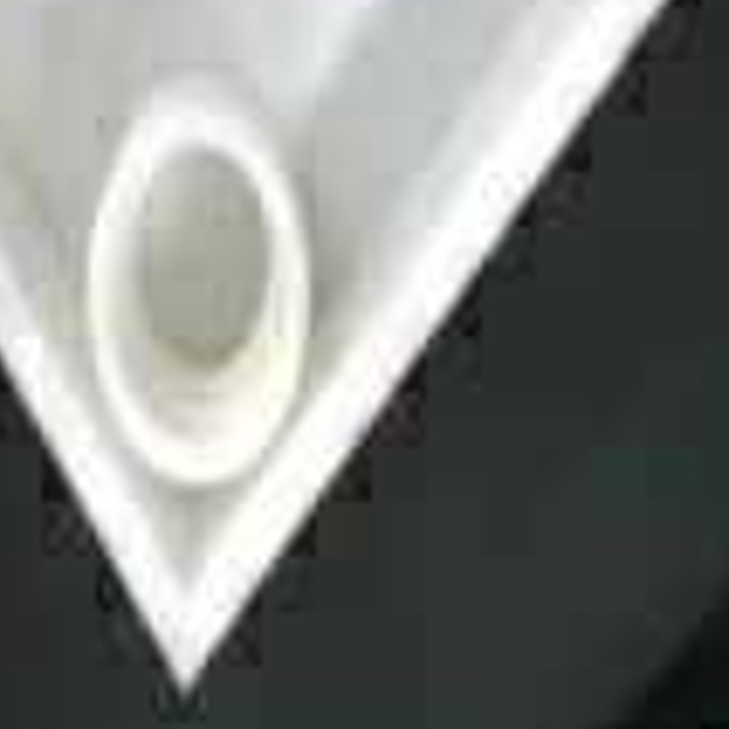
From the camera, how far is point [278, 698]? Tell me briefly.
About 20.0 cm.

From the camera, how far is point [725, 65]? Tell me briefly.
About 19.4 cm.

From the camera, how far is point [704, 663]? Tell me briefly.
About 20.9 cm.

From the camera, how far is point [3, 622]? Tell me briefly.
About 19.1 cm.

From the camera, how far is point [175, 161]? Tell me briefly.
About 18.3 cm.

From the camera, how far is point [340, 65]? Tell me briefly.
About 18.5 cm.

